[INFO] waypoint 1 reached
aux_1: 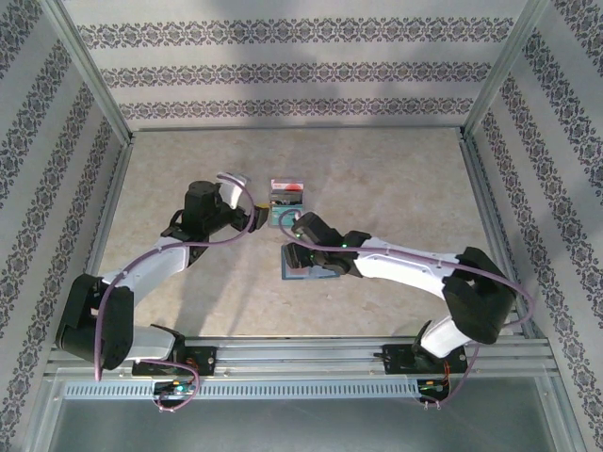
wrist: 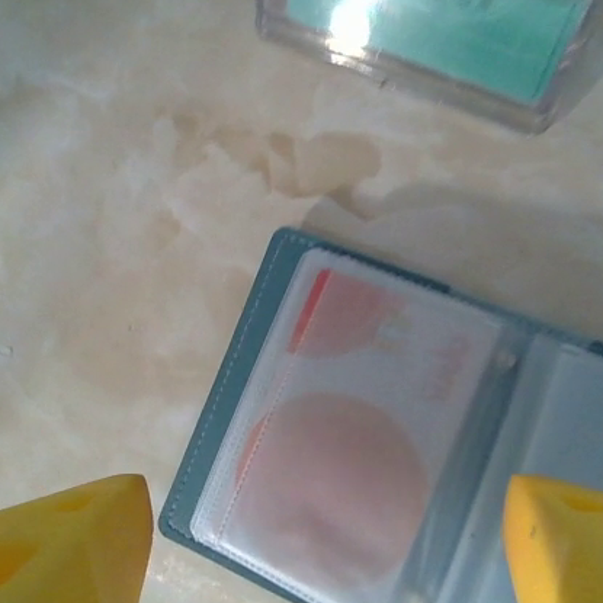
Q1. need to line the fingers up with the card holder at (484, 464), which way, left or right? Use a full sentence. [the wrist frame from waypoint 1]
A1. Aligning the TCP with the card holder at (484, 464) requires a shift to the right.

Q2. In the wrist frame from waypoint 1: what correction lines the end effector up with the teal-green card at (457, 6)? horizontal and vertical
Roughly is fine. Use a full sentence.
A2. The planar move that aligns the end effector with the teal-green card at (457, 6) is 4 cm to the right and 7 cm up.

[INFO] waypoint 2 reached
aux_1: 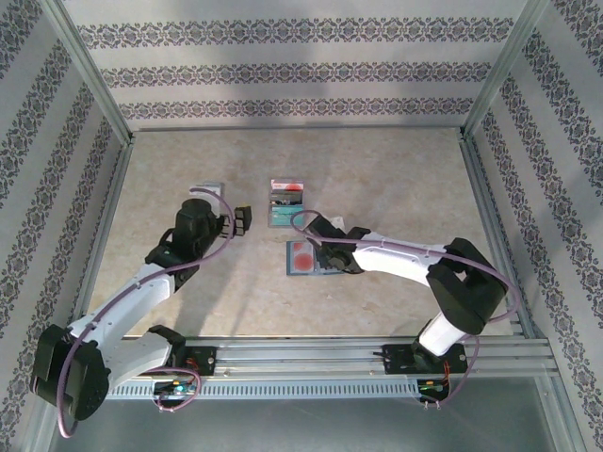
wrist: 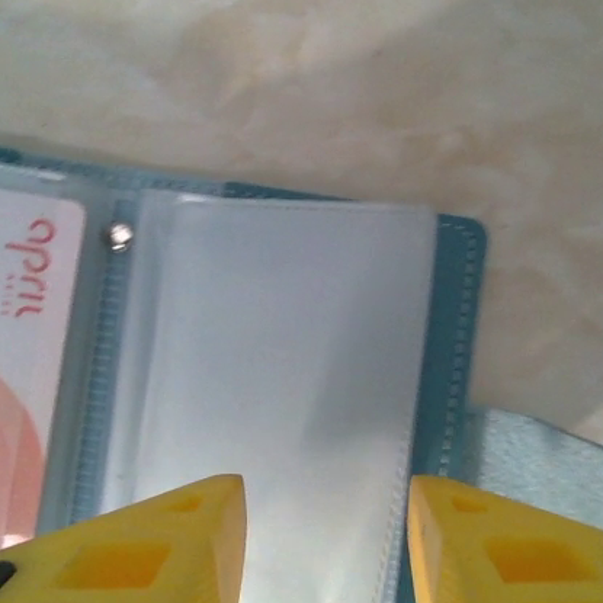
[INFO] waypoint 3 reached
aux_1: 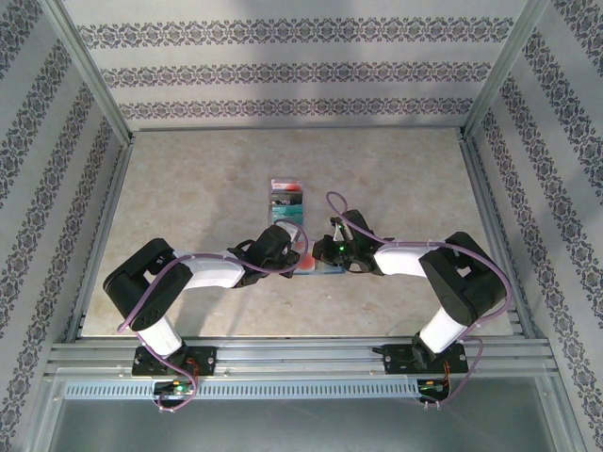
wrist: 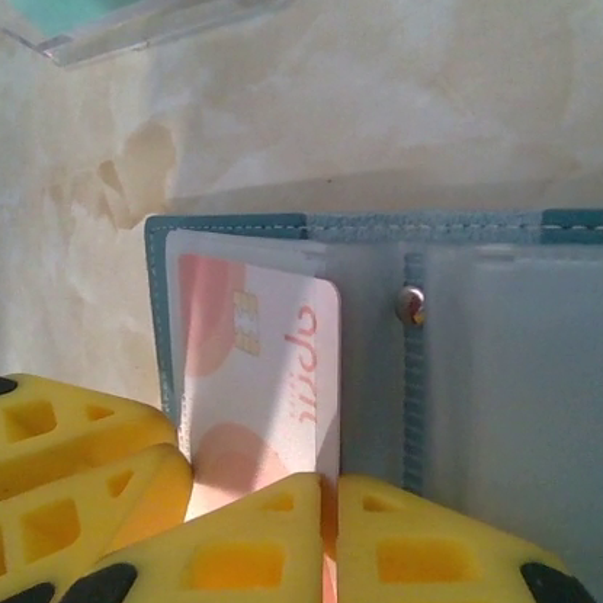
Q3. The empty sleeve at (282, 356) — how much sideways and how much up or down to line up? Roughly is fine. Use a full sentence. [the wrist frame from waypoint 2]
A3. Before approaching the empty sleeve at (282, 356), the arm must first move 1 cm to the left and 1 cm up.

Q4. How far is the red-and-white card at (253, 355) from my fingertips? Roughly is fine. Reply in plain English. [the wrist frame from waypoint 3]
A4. Straight-line range from the fingertips to the red-and-white card at (253, 355): 3 cm.

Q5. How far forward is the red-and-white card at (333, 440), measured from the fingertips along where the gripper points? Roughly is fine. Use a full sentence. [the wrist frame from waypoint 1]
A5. The approach depth from the fingertips to the red-and-white card at (333, 440) is about 6 cm.

